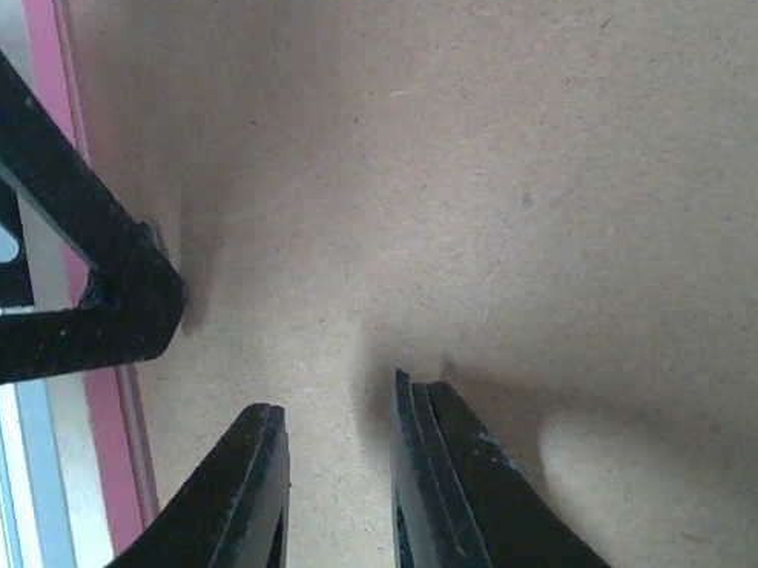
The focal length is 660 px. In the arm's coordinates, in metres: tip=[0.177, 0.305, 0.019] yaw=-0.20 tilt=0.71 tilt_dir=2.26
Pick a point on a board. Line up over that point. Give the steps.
Board: pixel (599, 138)
Where the gripper would land: (389, 415)
Error right in the picture ≈ 0.033 m
Error up in the picture ≈ 0.042 m
Picture right, in the arm's axes = (cos(yaw), sin(yaw)) = (cos(-0.20), sin(-0.20)) = (0.980, -0.199)
Picture up, in the arm's axes = (-sin(yaw), cos(yaw)) = (0.199, 0.980)
Move = error right · picture right + error up · picture up = 0.033 · (0.980, -0.199) + 0.042 · (0.199, 0.980) = (0.041, 0.035) m
Goal = tip + move = (0.177, 0.305) + (0.041, 0.035) = (0.218, 0.340) m
Length of the move = √(0.041² + 0.035²) = 0.054 m
Lined up already (within 0.02 m)? 0.054 ≥ 0.02, so no
